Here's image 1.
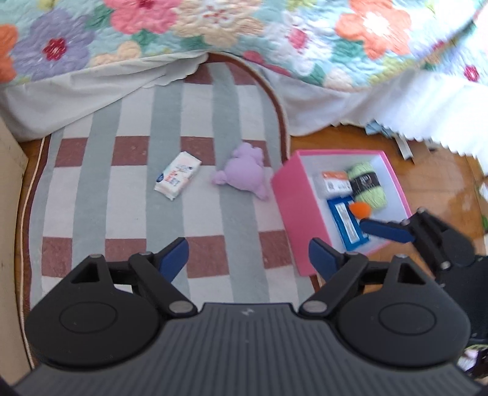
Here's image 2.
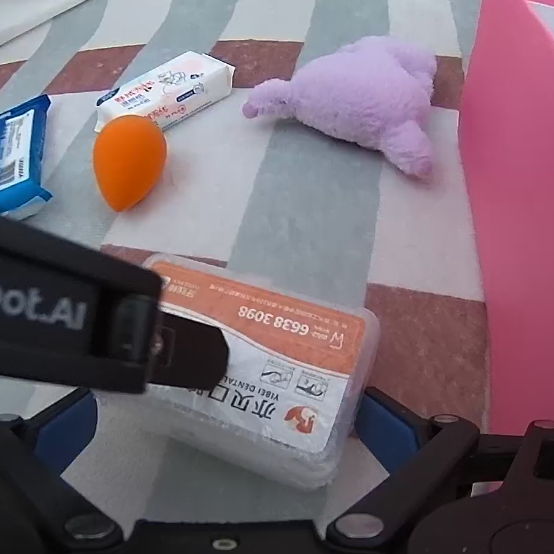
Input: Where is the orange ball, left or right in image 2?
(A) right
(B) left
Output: B
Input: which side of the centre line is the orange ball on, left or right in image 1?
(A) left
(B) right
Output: B
